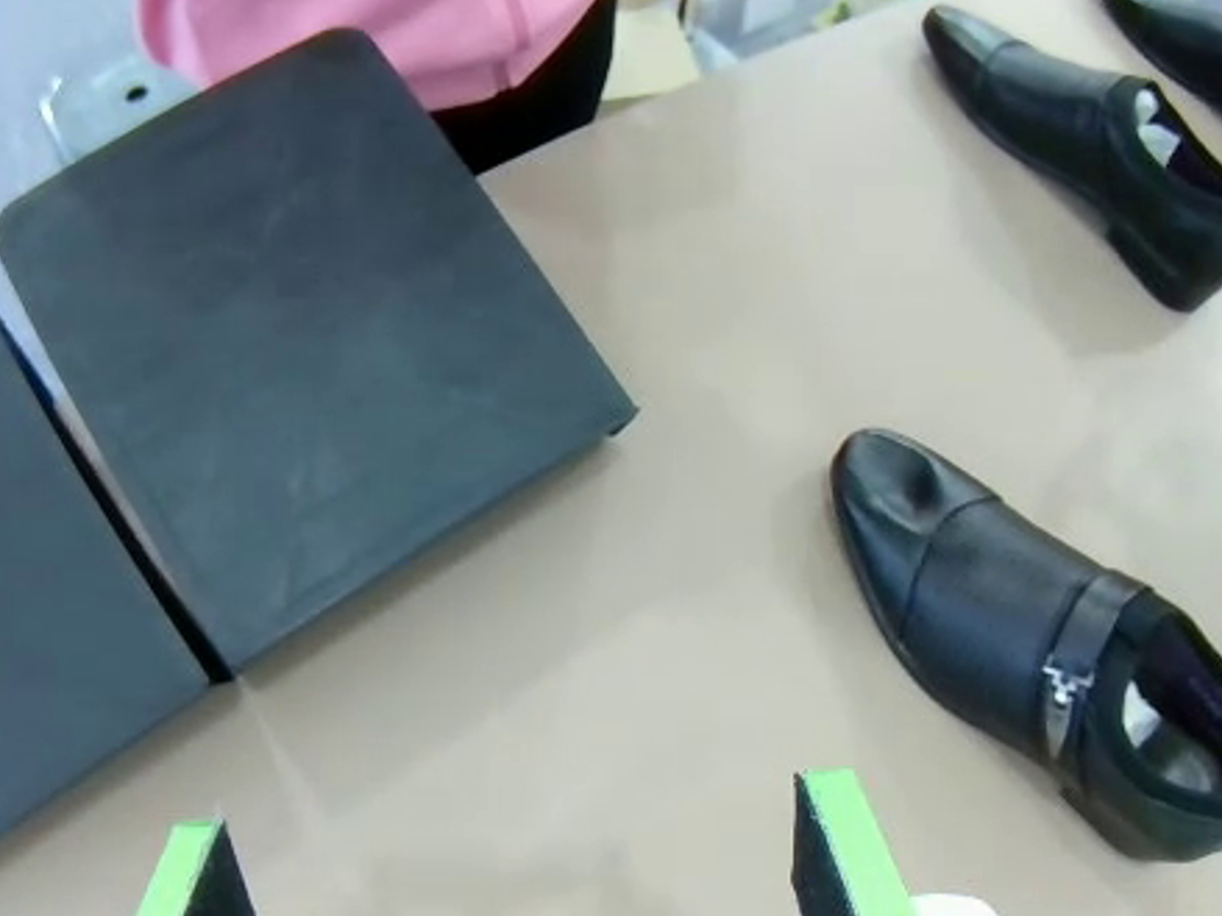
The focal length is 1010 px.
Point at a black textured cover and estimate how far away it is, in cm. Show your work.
Location: (315, 354)
Endpoints: (102, 449), (489, 207)
Span in pixels = sqrt((489 - 102)^2 + (449 - 207)^2) = 456 px
Real span ≈ 21.1 cm
Depth = focal length * real span / span in pixels = 1010 * 21.1 / 456 = 46.7 cm
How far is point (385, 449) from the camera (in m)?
0.438
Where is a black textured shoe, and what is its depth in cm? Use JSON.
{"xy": [1095, 129], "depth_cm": 50.3}
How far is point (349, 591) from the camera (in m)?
0.423
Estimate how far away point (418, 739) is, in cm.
46.3
